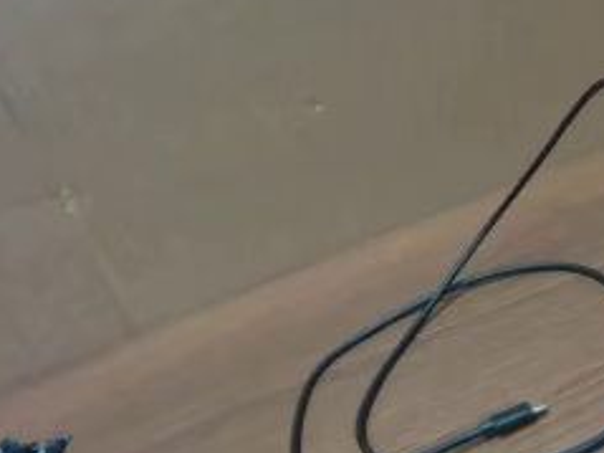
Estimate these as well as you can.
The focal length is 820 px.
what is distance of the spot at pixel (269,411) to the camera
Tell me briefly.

It's roughly 0.497 m from the lens.

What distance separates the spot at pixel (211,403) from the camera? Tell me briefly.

It's about 0.533 m away.

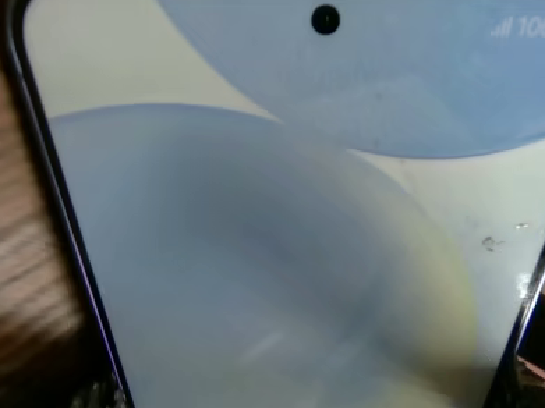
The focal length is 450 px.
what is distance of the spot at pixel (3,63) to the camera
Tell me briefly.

It's roughly 0.062 m from the lens.

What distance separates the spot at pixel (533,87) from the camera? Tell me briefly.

It's about 0.053 m away.

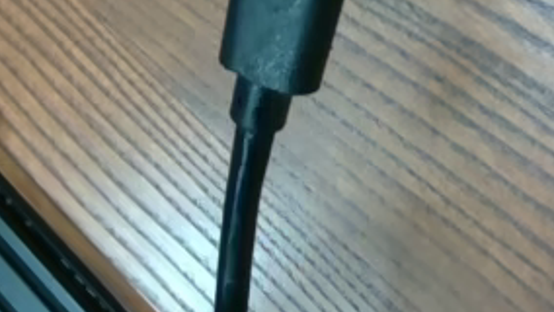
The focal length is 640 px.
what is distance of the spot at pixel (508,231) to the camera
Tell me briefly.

It's roughly 0.217 m from the lens.

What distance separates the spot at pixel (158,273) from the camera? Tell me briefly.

It's about 0.260 m away.

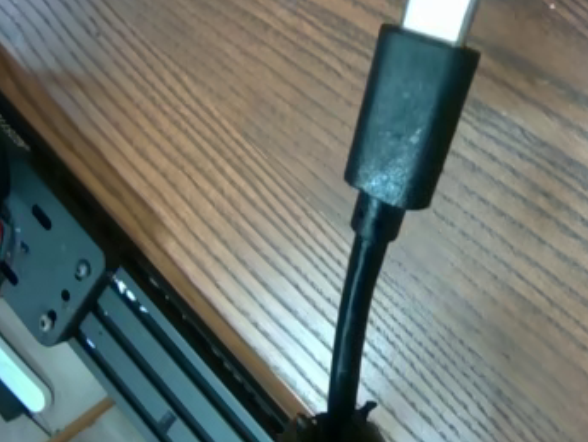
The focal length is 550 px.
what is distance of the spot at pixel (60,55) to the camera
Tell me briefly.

It's roughly 0.310 m from the lens.

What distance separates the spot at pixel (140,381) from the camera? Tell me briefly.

It's about 0.280 m away.

